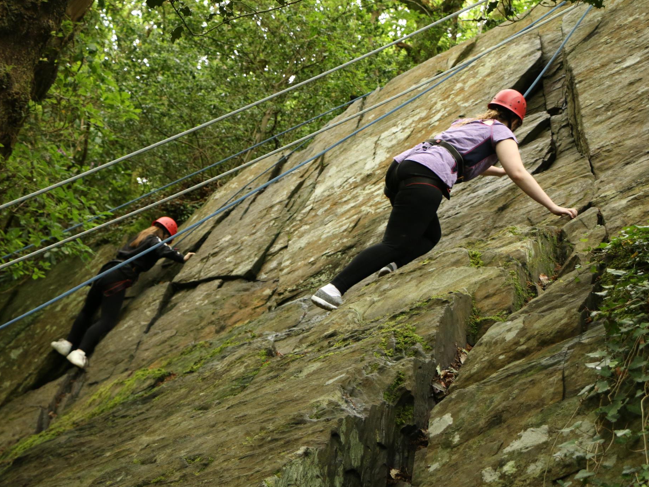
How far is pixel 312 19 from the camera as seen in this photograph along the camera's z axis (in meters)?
14.0

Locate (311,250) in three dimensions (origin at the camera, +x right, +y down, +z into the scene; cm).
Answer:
(-13, 8, 715)

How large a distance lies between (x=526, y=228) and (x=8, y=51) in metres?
4.27

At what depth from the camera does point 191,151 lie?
48.3 feet

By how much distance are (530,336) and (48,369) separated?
6.98m

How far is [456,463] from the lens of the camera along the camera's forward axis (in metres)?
2.87

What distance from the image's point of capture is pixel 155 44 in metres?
14.5

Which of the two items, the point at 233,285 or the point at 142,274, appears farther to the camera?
the point at 142,274

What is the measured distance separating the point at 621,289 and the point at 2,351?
8.53 m

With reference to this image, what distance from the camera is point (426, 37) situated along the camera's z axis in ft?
53.9

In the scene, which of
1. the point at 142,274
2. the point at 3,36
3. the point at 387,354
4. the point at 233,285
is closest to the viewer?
the point at 387,354

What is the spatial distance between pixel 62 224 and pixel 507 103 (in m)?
9.16

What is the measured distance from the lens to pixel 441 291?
446cm

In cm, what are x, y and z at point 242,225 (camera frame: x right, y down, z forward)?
(-114, -25, 926)

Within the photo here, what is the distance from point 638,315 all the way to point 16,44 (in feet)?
16.4

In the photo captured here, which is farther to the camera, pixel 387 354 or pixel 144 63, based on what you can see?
pixel 144 63

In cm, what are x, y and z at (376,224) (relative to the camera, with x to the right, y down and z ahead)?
(53, -19, 673)

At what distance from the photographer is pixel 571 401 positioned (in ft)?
8.99

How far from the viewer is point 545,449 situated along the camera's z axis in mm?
2615

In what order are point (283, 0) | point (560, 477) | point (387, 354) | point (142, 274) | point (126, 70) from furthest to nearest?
1. point (126, 70)
2. point (142, 274)
3. point (283, 0)
4. point (387, 354)
5. point (560, 477)

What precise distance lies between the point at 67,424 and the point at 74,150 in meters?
6.93

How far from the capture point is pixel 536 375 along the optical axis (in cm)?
301

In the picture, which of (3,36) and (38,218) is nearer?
(3,36)
